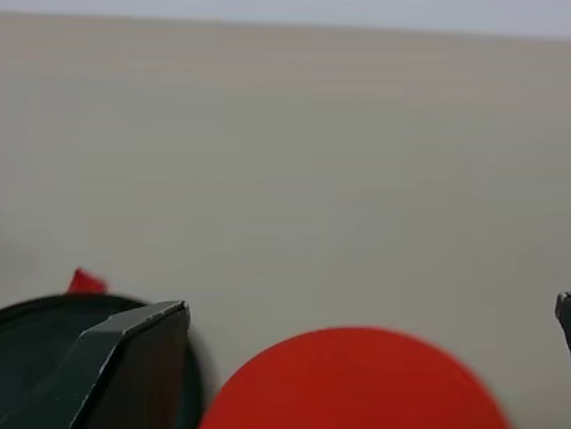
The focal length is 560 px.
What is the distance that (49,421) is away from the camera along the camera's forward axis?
0.196ft

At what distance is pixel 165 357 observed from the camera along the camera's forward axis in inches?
3.38

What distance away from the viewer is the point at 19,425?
0.059 metres

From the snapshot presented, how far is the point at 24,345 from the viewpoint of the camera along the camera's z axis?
302 millimetres

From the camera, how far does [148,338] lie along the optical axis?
79 millimetres

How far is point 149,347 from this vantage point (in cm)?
7.9
